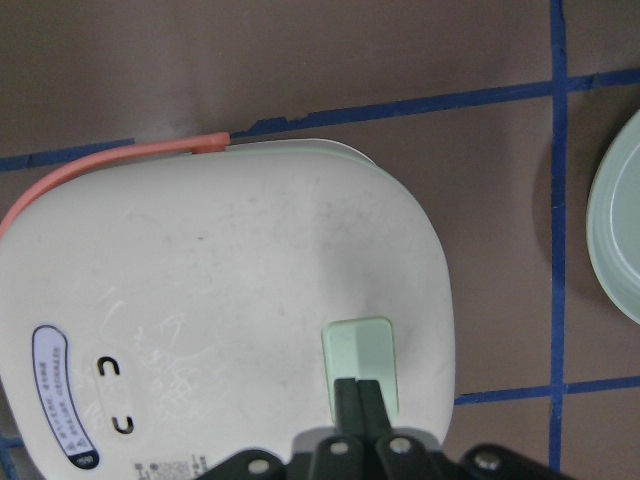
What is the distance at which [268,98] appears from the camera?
32.1 cm

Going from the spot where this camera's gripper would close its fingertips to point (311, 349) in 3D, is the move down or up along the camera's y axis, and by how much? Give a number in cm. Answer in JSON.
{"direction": "up", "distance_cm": 1.9}

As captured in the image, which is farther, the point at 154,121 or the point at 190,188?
the point at 154,121

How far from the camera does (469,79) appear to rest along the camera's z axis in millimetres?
315

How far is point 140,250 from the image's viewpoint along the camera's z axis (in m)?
0.16

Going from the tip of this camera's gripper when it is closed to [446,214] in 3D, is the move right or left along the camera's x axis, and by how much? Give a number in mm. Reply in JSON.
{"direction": "right", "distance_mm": 78}

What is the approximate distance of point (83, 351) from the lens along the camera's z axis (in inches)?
6.69

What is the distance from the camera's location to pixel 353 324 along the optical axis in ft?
0.54

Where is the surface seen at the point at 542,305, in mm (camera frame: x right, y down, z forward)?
(167, 53, 357)

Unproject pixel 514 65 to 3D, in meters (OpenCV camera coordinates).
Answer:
(0.127, -0.116, 0.311)

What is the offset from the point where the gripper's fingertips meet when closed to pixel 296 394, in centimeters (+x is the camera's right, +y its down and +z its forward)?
(-2.2, -0.1, 1.3)

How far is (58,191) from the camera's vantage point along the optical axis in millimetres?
168

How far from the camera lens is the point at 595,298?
1.162 feet

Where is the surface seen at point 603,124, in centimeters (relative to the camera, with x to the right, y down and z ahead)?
(19.3, -7.8, 32.0)

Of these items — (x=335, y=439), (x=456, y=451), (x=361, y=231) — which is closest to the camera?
(x=335, y=439)

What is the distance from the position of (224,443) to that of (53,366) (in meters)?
0.07

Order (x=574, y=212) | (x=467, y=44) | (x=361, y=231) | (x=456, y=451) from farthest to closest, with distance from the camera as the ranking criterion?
(x=456, y=451)
(x=574, y=212)
(x=467, y=44)
(x=361, y=231)

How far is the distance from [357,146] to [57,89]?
21.4 cm

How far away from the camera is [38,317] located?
16.8 cm

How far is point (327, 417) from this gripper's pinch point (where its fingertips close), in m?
0.02

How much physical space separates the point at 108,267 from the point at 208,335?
0.139 feet

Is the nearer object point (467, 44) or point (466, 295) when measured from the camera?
point (467, 44)

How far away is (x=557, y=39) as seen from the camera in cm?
30.6

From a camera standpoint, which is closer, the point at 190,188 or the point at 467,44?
the point at 190,188

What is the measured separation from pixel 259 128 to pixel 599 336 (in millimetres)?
307

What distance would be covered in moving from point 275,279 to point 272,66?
203 mm

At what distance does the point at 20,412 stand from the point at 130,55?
236 millimetres
